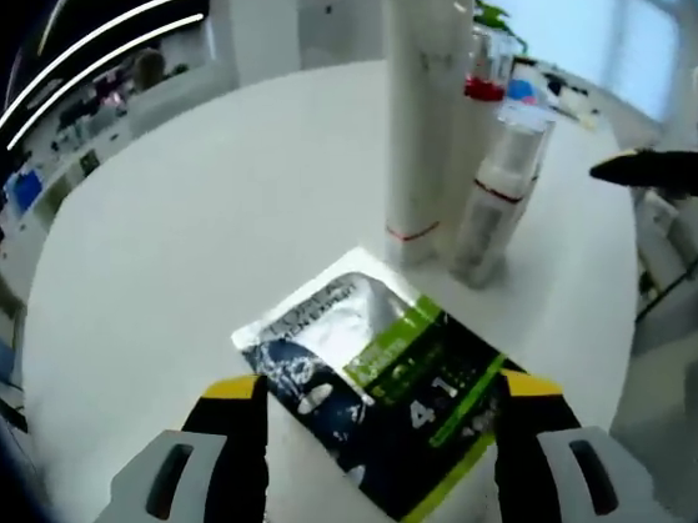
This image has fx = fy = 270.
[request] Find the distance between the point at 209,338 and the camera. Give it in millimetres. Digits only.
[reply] 164
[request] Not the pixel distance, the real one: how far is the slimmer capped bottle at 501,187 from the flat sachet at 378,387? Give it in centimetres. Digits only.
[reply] 12.5
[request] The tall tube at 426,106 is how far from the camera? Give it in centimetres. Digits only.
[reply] 10.2
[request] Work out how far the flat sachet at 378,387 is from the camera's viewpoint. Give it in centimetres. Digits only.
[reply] 13.5
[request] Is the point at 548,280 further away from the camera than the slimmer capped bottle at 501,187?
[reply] yep
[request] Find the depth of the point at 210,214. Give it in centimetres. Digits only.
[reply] 25.8
